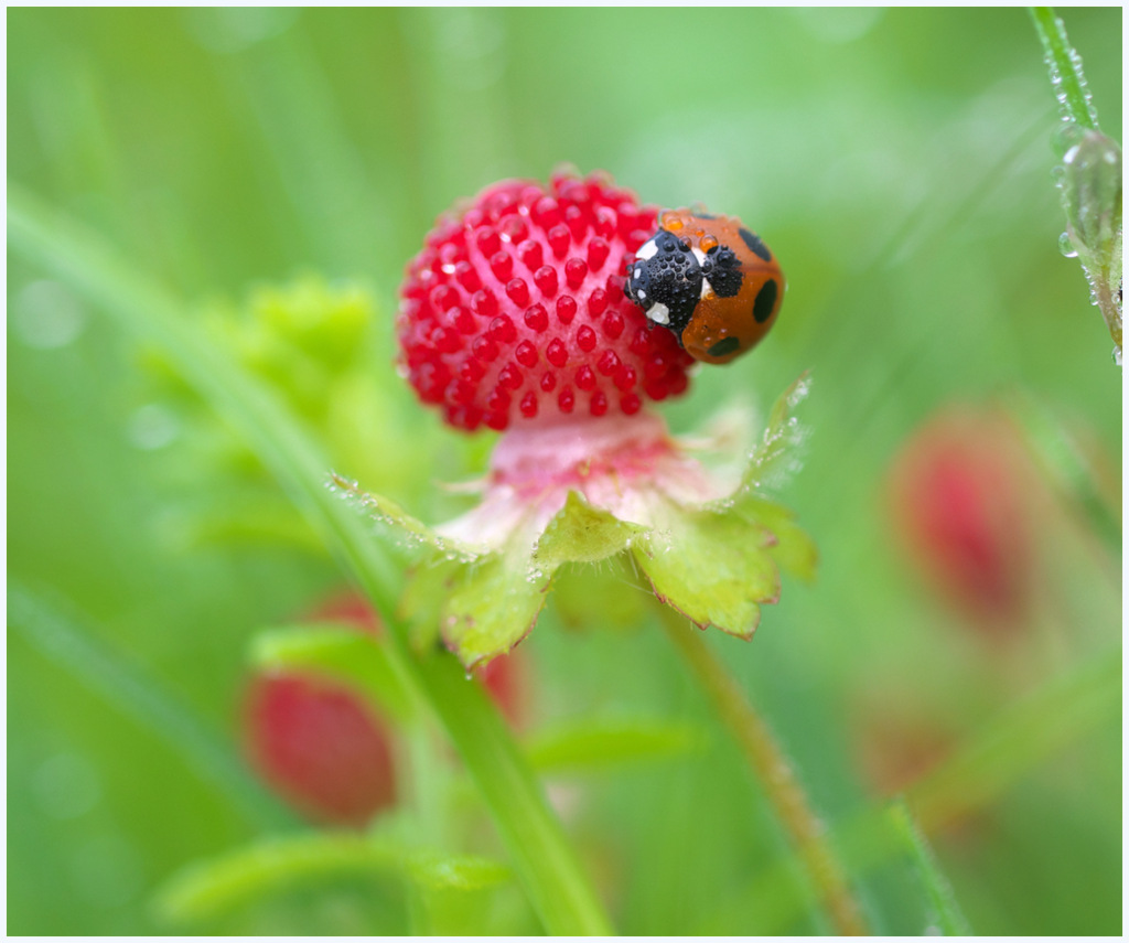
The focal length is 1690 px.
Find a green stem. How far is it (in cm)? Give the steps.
Location: (771, 774)
Edges: (665, 606), (861, 933)
Span in pixels = sqrt((861 - 665)^2 + (933 - 606)^2) = 381 px
True span ≈ 1.6 cm
Depth = focal length * true span / span in pixels = 1690 * 1.6 / 381 = 7.1 cm
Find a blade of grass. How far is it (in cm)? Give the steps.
Location: (950, 784)
Edges: (703, 933), (1120, 675)
Span in pixels = sqrt((1120 - 703)^2 + (933 - 675)^2) = 490 px
True span ≈ 2.4 cm
Depth = focal length * true span / span in pixels = 1690 * 2.4 / 490 = 8.3 cm
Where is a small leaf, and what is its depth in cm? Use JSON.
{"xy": [610, 745], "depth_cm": 7.8}
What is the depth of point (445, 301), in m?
0.070
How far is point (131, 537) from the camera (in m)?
0.125
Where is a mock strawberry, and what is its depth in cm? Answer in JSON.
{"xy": [534, 308], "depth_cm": 6.8}
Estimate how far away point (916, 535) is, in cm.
10.9
